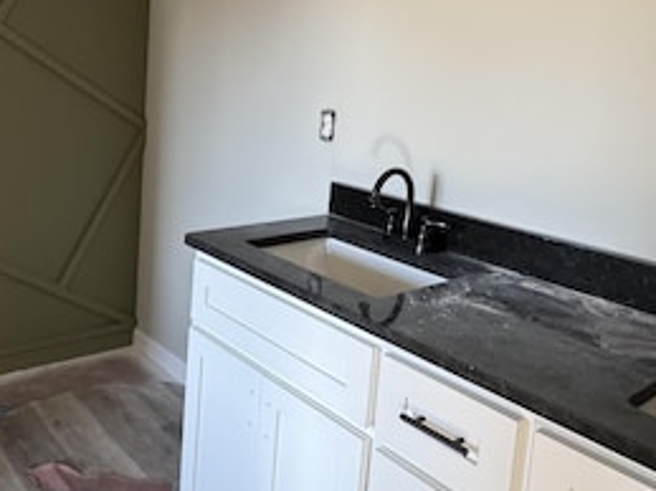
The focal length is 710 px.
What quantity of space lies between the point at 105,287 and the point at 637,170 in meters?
2.22

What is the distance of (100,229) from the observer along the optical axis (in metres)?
3.02

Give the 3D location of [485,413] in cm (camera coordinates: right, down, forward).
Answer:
(25, 27, 134)

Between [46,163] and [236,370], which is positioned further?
[46,163]

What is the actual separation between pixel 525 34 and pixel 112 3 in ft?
5.78

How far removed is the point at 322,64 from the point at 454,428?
50.1 inches

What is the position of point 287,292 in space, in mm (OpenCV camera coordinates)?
(-105, 97, 1681)

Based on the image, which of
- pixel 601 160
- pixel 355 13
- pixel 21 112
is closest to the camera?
pixel 601 160

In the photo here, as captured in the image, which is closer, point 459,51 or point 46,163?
point 459,51

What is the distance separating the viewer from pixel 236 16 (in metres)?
2.52

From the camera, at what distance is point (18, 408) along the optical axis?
8.85 feet

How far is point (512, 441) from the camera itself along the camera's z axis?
4.30 ft

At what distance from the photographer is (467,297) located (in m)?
1.68

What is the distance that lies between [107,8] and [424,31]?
4.82 ft

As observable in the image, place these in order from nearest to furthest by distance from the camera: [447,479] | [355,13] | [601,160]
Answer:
1. [447,479]
2. [601,160]
3. [355,13]

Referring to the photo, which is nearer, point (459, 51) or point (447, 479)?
point (447, 479)

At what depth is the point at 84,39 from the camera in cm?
273

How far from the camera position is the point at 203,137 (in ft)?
9.04

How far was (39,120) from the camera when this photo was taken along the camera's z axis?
2680mm

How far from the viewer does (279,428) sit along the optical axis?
179 cm

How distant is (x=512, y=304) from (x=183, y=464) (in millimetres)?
1072

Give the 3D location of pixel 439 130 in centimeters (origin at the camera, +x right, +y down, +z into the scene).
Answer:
(29, -33, 201)

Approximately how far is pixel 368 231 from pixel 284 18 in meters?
0.79
